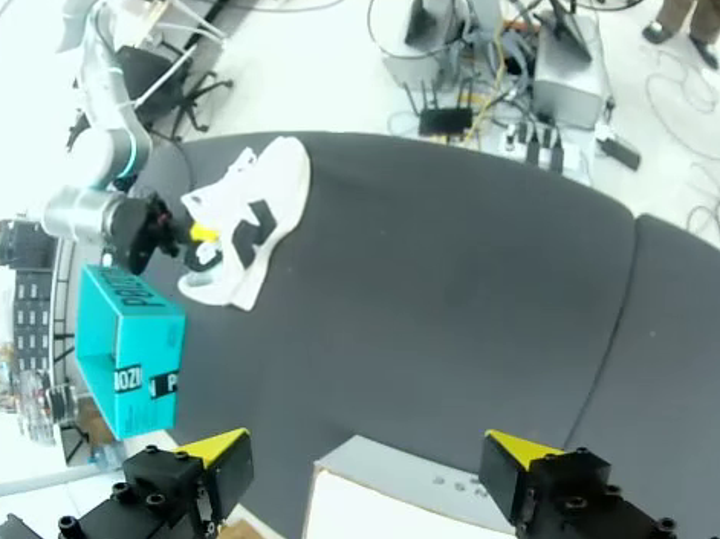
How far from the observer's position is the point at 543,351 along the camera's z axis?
0.315 m

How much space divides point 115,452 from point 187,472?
3724mm

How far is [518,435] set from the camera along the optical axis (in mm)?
309

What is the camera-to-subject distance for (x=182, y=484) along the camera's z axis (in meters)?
0.056

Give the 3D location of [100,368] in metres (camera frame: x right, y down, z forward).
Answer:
(-0.746, 0.247, 0.666)

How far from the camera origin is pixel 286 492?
1.439ft

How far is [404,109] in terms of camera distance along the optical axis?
3.875 ft

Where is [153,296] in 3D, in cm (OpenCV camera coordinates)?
(-46.4, 4.6, 61.9)

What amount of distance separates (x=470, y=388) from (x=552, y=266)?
17.4cm

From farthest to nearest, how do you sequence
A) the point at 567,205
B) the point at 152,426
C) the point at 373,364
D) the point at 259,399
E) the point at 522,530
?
the point at 152,426 → the point at 259,399 → the point at 373,364 → the point at 567,205 → the point at 522,530

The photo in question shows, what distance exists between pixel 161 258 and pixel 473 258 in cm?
69.0

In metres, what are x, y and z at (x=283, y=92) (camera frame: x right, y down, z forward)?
(-0.448, -1.061, 1.669)

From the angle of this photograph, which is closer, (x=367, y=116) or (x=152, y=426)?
(x=152, y=426)

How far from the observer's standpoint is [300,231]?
48.8 cm

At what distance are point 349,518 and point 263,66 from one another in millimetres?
2391

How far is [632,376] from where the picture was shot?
0.258 m

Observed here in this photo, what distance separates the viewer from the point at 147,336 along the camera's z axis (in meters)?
0.515

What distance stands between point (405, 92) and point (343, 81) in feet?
1.528

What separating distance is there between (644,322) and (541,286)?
0.142m

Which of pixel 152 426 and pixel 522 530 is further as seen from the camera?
pixel 152 426

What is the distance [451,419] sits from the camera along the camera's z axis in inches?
13.75

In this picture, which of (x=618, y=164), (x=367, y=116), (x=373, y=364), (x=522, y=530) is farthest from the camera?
(x=367, y=116)
